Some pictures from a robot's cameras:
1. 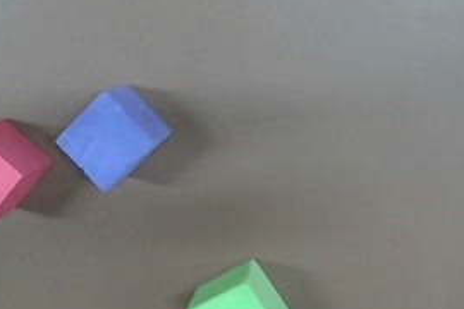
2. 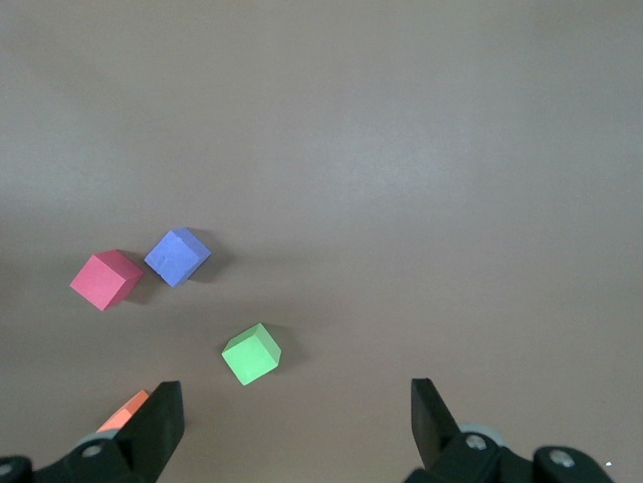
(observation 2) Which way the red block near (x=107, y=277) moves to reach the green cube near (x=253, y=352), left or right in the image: right.
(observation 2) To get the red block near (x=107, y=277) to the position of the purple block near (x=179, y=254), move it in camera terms 10.1 centimetres right, 3.3 centimetres up and 0.3 centimetres forward.
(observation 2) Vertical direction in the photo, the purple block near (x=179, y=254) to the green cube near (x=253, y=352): down.
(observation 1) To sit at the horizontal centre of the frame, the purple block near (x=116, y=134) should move right.
